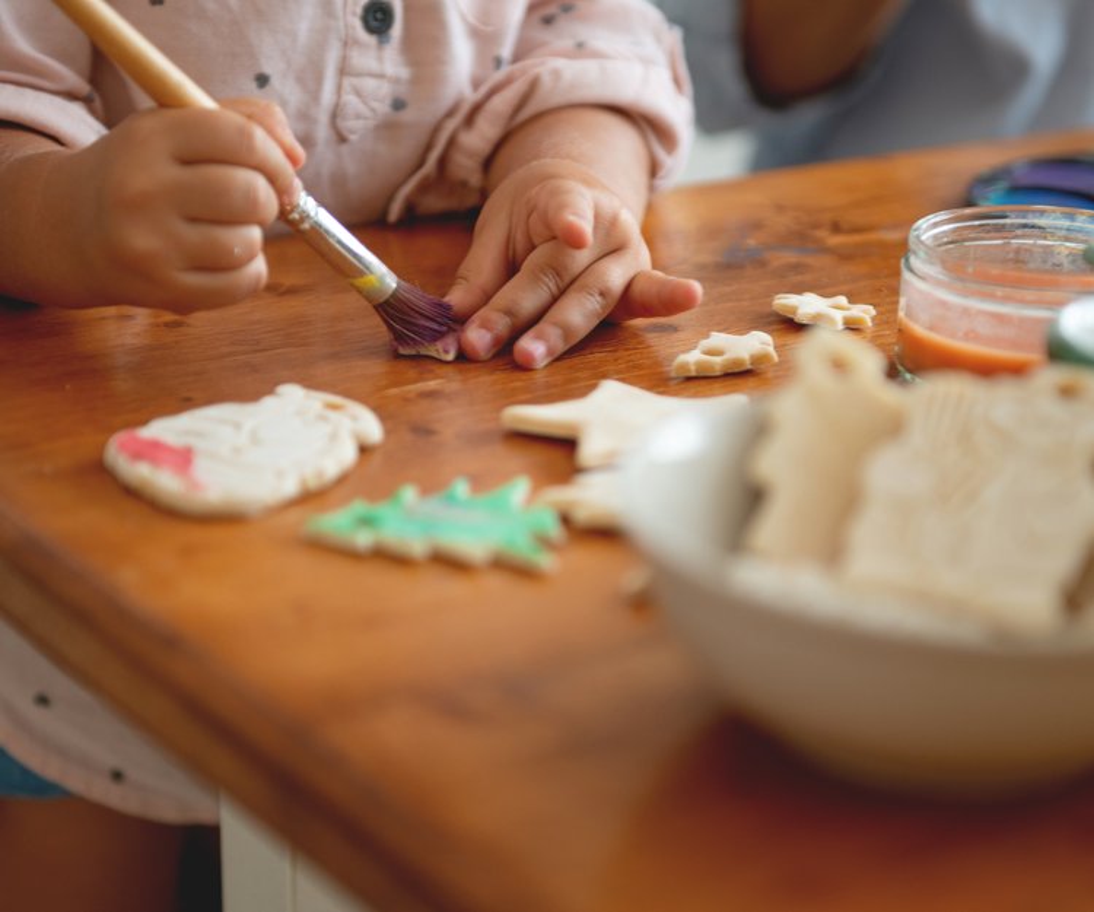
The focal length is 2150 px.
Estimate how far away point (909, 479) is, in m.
0.465
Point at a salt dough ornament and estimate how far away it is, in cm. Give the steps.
Position in the image: (242, 451)
Opposite edges: (111, 472), (382, 428)
Apparent size = √((382 - 111)² + (472 - 428)²) = 275 px
Real size ≈ 7.2 cm
Distance from the camera = focal length · real size / apparent size = 2150 · 7.2 / 275 = 56.3 cm
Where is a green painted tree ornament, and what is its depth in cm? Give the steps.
Position in the image: (447, 526)
Opposite edges: (307, 526), (563, 531)
Apparent size = √((563 - 307)² + (531 - 526)²) = 256 px
Real size ≈ 6.3 cm
Distance from the camera = focal length · real size / apparent size = 2150 · 6.3 / 256 = 52.9 cm
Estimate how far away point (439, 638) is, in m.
0.490
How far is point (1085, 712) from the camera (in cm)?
42.7
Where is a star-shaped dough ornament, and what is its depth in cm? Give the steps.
Position in the image: (604, 418)
Opposite edges: (508, 429), (747, 400)
Apparent size = √((747 - 508)² + (429 - 400)²) = 241 px
Real size ≈ 6.5 cm
Distance from the camera = focal length · real size / apparent size = 2150 · 6.5 / 241 = 58.0 cm
